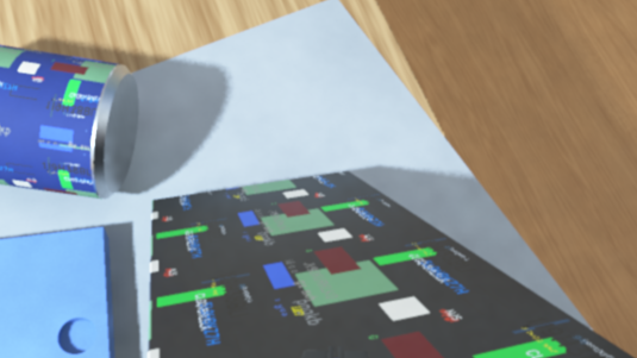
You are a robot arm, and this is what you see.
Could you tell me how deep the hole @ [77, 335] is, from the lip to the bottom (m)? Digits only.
0.006
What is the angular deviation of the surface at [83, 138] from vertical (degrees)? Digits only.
51
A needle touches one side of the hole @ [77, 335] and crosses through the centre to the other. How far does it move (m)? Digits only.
0.018
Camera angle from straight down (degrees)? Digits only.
29
